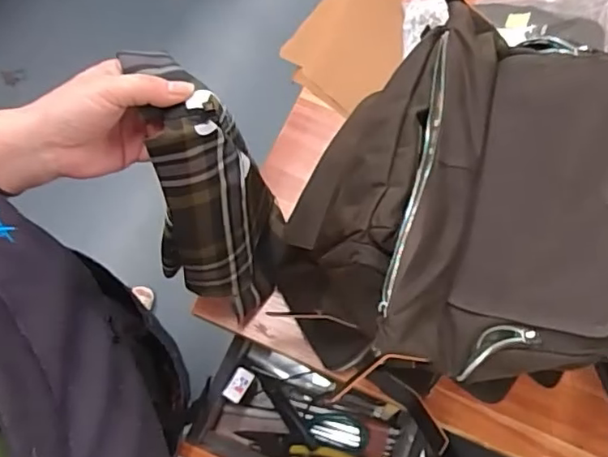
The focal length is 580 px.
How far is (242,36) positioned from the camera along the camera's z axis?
2288 millimetres

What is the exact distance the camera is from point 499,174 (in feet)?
1.58

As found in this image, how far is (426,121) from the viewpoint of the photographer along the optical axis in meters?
0.53

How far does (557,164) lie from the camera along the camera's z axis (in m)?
0.47

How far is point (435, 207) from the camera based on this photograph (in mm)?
483

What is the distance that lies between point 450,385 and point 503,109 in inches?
12.40

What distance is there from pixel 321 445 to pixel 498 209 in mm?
432

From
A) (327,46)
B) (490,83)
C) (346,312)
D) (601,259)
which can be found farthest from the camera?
(327,46)

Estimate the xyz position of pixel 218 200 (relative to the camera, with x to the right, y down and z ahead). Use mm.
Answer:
(-72, -24, 485)

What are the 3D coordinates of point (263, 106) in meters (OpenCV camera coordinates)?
(-0.172, -0.512, 2.433)

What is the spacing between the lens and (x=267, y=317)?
651mm

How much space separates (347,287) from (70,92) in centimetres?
28.1

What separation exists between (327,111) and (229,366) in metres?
0.35

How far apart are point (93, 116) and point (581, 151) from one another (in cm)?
37.0

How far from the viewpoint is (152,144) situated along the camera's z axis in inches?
16.16

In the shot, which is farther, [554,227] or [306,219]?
[306,219]

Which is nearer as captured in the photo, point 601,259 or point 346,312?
point 601,259

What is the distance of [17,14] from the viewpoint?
2.10m

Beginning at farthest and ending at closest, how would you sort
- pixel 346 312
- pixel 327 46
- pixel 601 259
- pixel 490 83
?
1. pixel 327 46
2. pixel 346 312
3. pixel 490 83
4. pixel 601 259

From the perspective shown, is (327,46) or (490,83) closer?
(490,83)

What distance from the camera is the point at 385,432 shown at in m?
0.76

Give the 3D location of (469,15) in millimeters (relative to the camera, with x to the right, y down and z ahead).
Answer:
(151, -194, 523)

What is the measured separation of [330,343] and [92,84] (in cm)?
36.7
